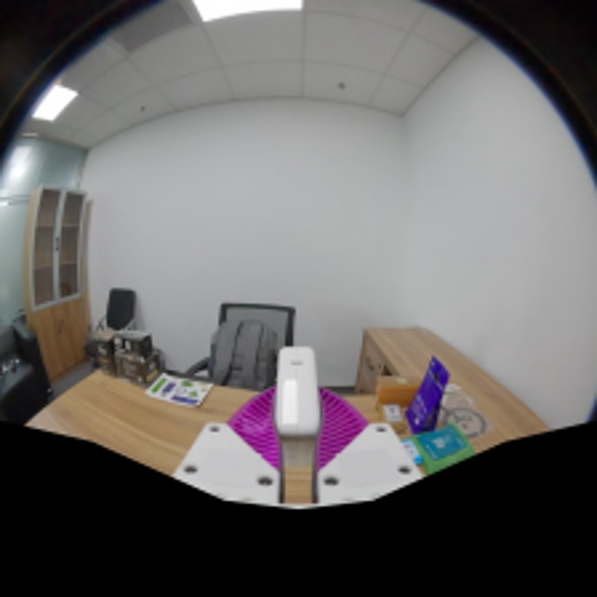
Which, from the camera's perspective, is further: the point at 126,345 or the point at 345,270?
the point at 345,270

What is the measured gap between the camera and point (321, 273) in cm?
168.7

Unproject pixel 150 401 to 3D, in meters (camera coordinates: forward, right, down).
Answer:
(0.523, -0.431, 0.300)

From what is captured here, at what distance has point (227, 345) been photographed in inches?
41.88

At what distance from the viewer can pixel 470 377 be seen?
28.75 inches

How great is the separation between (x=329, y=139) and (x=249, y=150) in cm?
62.7

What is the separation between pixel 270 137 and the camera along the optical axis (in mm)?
1495

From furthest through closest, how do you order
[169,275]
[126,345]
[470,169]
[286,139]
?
[169,275] > [286,139] > [470,169] > [126,345]

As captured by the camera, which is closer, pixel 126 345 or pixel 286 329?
pixel 126 345

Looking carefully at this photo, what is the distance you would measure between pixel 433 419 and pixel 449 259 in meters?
1.034

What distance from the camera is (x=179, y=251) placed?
5.354ft

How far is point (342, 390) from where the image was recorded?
1.831 metres

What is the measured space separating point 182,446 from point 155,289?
1.632 meters

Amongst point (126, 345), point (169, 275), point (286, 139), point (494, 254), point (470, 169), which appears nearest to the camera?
point (126, 345)

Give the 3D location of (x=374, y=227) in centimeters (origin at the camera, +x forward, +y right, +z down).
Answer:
(163.7, 56.7, -52.4)

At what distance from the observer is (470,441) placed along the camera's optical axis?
38.5 cm

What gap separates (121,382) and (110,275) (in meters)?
1.673

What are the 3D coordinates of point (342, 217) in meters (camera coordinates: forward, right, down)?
(1.620, 0.319, -0.589)

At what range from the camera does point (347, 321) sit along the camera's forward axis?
5.737 feet

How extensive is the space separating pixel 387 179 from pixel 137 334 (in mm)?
1869

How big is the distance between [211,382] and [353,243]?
4.302ft

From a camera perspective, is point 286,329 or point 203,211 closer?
point 286,329

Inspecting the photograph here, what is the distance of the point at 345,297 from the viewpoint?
1.720 m
